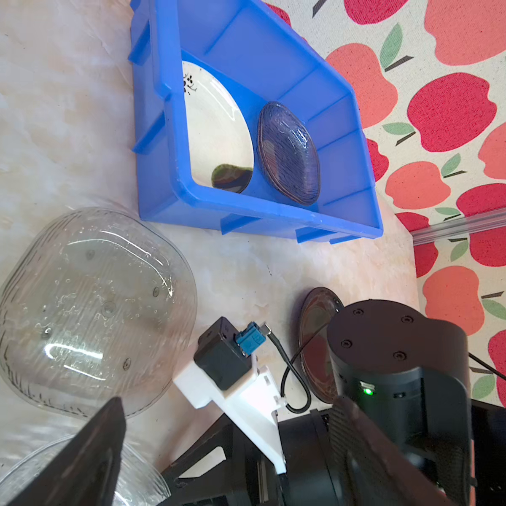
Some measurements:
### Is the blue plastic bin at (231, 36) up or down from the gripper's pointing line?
Go up.

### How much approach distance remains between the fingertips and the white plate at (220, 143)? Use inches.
Estimated 12.3 inches.

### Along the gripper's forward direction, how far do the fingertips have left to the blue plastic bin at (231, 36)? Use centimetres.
The blue plastic bin at (231, 36): 35.7 centimetres.

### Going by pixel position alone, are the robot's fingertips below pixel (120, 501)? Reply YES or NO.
NO.

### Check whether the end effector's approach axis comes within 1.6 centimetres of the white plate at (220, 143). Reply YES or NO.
NO

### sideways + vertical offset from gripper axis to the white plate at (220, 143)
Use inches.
The gripper should go 0.3 inches to the left and 1.5 inches up.

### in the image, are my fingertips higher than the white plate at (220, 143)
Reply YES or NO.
NO.

